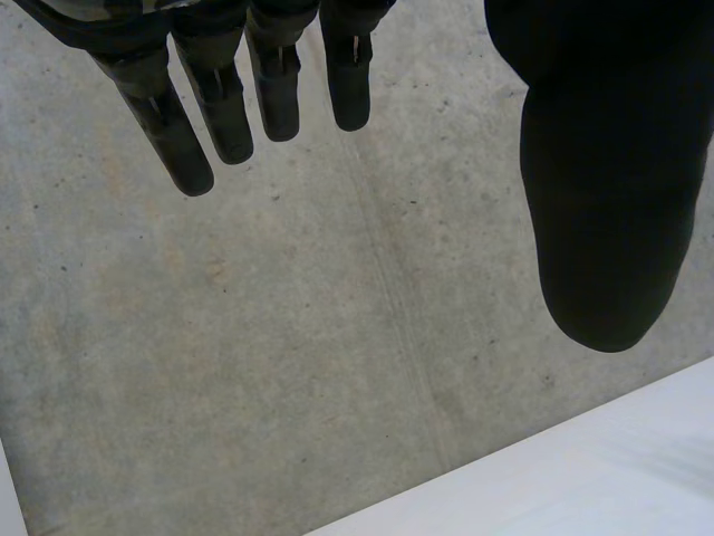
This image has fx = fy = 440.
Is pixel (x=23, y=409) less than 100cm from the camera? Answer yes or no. Yes.
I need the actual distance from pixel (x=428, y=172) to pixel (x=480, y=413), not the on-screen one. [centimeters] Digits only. 40.3
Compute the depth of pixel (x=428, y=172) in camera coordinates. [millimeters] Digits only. 725
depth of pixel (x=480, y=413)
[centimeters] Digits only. 70.9
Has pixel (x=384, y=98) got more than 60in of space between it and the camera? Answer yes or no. No.
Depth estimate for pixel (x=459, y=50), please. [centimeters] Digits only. 75.5
